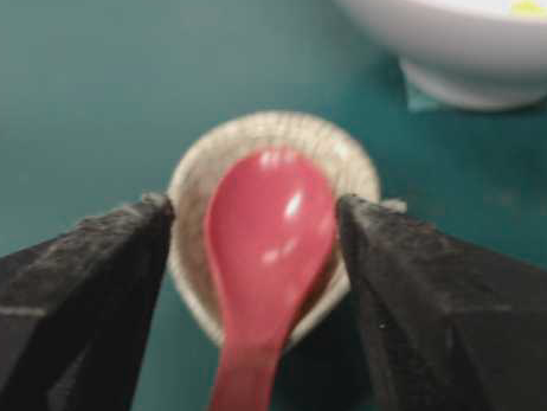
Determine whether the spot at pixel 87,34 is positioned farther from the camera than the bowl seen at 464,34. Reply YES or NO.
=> YES
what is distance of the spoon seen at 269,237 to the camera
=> 225 mm
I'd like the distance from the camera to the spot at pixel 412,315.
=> 107 mm
